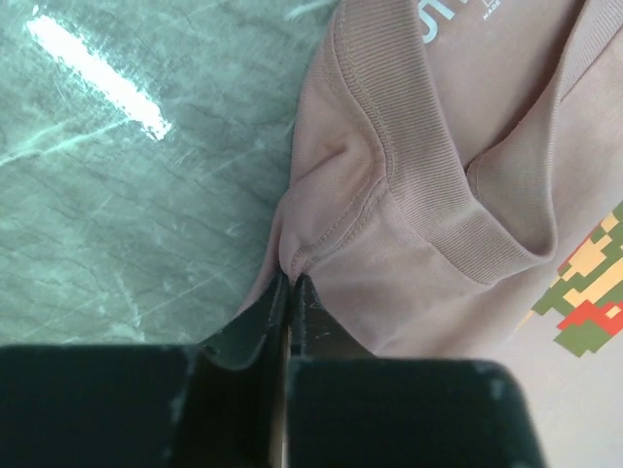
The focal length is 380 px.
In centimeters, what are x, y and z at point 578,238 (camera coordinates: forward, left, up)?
(16.4, -11.7, -0.1)

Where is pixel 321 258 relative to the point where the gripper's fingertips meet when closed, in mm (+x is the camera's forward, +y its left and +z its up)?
(-8, -10, 9)

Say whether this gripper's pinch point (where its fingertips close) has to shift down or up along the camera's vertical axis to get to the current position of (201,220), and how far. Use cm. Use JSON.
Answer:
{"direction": "up", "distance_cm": 2.3}

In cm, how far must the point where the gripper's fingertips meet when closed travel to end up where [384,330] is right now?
4.8

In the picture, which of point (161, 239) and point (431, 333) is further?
point (431, 333)

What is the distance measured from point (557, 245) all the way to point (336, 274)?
0.096 metres

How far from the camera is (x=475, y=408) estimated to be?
1.20 inches

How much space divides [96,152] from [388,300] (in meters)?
0.120

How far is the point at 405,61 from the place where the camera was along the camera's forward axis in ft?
0.367

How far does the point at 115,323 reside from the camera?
148mm

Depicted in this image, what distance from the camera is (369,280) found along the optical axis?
0.501ft

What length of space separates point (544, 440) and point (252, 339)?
26.9 cm

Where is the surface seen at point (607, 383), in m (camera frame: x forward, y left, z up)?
(0.235, -0.186, -0.092)

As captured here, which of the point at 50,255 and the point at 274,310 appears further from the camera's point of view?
the point at 50,255

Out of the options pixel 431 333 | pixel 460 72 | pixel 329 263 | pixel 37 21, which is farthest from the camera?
pixel 431 333

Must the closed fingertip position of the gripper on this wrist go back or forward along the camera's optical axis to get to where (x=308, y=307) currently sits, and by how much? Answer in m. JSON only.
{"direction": "back", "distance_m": 0.044}

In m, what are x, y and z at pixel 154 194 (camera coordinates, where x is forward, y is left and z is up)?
(0.126, 0.052, 0.014)

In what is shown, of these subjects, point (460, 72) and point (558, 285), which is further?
point (558, 285)

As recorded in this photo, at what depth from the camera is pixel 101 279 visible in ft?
0.452

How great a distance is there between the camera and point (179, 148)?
120 millimetres

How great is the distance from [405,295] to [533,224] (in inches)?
2.23

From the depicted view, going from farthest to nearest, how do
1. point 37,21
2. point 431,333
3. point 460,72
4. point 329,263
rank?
point 431,333, point 329,263, point 460,72, point 37,21

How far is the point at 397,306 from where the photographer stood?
161 mm

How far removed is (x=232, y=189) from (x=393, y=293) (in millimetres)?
78

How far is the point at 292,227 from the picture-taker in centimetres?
13.3

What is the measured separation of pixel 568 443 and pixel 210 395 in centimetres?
31.8

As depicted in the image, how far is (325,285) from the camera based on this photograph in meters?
0.151
